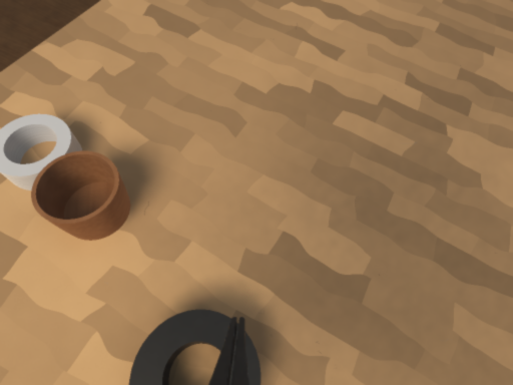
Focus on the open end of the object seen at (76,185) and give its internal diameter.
Roughly 1.7 inches.
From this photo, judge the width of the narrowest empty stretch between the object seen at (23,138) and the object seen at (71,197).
Roughly 0.4 inches.
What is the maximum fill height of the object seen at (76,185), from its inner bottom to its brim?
Roughly 1.2 inches.
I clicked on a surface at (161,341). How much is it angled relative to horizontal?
Roughly 0 degrees.
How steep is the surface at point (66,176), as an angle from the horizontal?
Roughly 86 degrees.
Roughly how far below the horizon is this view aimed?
Roughly 62 degrees.
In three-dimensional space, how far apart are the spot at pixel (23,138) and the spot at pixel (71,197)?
Roughly 2.2 inches.
